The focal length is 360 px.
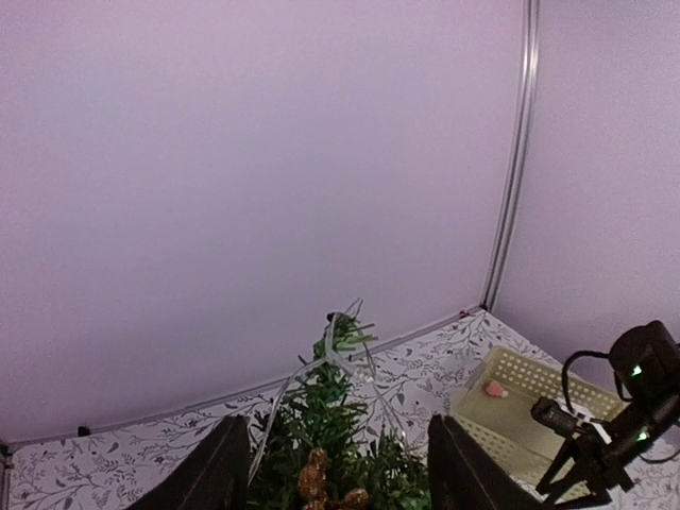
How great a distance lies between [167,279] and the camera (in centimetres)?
49.3

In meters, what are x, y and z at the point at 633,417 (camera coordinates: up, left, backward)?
(-0.178, -0.317, -0.268)

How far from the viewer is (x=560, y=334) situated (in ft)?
2.444

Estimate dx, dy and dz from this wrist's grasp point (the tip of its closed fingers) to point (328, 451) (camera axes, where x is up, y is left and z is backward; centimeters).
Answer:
(-3.2, 0.4, -4.2)

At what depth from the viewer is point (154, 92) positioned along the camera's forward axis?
38.6cm

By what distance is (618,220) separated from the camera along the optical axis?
57.7cm

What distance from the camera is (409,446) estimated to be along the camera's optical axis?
0.527 metres

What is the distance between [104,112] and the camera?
1.194 feet

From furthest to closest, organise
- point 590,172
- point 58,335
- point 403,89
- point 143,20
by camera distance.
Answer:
point 590,172, point 403,89, point 58,335, point 143,20

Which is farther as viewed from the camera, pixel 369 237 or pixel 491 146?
pixel 491 146

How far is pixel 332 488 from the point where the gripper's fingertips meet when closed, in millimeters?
44

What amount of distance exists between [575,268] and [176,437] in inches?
34.05

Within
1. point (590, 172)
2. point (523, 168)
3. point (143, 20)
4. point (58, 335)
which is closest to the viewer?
point (143, 20)

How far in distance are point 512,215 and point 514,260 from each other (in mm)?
118

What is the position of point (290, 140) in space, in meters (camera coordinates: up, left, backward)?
(0.158, 0.067, -0.505)

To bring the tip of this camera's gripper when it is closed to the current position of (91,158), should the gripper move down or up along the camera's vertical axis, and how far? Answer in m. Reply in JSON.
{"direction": "up", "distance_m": 0.167}

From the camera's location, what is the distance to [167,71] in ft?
1.257

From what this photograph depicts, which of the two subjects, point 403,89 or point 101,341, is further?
point 403,89

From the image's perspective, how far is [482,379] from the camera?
60.5cm

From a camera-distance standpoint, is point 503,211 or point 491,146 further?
point 503,211

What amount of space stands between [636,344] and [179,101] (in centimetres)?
59.8

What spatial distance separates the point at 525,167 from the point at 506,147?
7.1 centimetres

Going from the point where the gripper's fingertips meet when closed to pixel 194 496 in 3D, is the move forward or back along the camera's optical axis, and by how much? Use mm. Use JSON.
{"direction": "back", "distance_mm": 37}

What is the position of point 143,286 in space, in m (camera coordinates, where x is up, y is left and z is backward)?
(-0.053, 0.282, -0.477)

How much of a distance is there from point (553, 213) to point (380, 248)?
1.377 ft

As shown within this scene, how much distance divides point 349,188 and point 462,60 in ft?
1.109

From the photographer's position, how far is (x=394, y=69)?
21.15 inches
